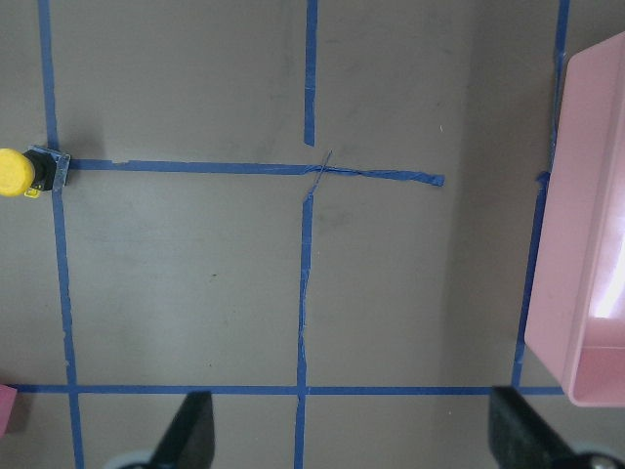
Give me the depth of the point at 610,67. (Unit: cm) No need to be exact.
Approx. 36 cm.
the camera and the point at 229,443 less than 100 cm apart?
Yes.
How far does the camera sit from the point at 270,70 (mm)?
Approx. 424 mm.
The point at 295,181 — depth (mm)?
Approx. 446 mm.
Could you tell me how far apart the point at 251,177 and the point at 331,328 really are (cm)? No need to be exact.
Approx. 18 cm.
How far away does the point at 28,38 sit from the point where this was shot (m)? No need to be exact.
Approx. 0.41 m.
